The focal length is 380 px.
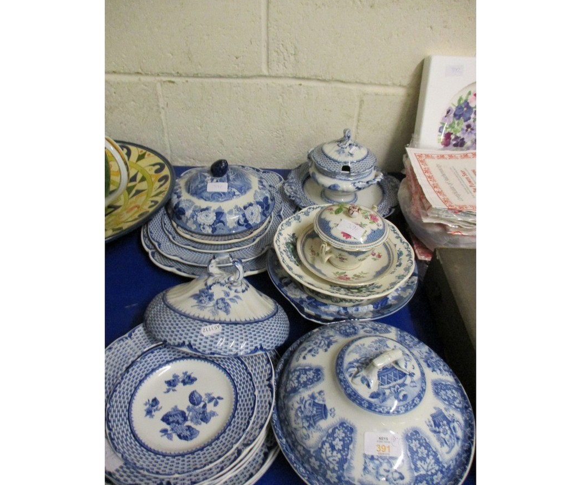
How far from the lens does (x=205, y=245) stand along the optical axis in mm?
929

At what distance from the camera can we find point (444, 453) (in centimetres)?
57

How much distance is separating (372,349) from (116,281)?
63 centimetres

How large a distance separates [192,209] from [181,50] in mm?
445

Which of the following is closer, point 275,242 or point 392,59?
point 275,242

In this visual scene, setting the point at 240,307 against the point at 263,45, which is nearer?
the point at 240,307

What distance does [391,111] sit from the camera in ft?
3.75

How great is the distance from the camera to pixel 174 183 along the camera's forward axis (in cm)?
99

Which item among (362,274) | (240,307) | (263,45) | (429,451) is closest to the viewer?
(429,451)

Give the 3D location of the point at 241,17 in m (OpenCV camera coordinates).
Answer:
(-0.12, -0.57, 0.97)

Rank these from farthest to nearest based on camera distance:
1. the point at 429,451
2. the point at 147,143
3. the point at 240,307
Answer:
the point at 147,143, the point at 240,307, the point at 429,451

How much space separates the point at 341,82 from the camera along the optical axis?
108 cm

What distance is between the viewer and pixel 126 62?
103 centimetres

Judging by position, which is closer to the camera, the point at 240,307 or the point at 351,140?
the point at 240,307

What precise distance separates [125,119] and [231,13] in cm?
44

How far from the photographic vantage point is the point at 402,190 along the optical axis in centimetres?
108

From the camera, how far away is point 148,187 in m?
1.02

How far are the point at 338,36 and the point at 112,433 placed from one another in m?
1.01

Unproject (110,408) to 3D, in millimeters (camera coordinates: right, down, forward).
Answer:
(-307, 283, 657)

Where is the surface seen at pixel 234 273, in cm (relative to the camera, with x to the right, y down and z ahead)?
(-11, 6, 73)

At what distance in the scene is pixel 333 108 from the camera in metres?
1.13

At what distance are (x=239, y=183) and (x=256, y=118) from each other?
0.99 ft

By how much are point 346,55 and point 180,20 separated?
0.44 metres
